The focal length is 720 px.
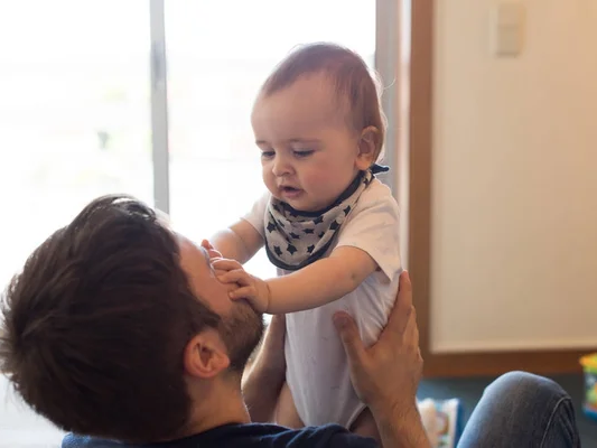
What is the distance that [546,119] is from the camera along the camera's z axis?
2.42 metres

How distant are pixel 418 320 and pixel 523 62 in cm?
95

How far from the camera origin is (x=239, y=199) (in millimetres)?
2548

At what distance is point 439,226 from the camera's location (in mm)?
2456

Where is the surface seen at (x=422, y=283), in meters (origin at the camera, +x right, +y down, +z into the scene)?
(0.43, 0.21, 2.46)

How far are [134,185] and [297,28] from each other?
79 cm

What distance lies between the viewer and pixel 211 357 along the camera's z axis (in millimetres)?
765

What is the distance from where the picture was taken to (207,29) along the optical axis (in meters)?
2.46

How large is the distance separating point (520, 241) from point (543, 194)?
0.59 ft

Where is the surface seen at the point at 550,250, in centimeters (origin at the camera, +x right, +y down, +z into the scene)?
(88, 9, 249)

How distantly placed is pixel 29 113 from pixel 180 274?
1962 millimetres

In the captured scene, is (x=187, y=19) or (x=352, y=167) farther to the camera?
(x=187, y=19)

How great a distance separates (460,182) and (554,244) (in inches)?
16.2

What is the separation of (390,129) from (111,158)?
988mm

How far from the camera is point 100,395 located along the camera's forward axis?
71cm

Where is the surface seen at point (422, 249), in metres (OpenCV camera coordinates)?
(0.43, 0.09, 2.45)

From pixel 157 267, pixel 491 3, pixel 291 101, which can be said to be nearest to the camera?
pixel 157 267

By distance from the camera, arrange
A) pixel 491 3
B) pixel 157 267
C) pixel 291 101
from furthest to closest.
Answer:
pixel 491 3
pixel 291 101
pixel 157 267

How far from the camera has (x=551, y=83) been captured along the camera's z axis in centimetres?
241

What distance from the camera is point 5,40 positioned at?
7.93ft

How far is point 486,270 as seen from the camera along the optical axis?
8.17 feet

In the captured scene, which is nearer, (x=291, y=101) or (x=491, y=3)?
(x=291, y=101)

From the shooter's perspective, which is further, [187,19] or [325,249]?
[187,19]
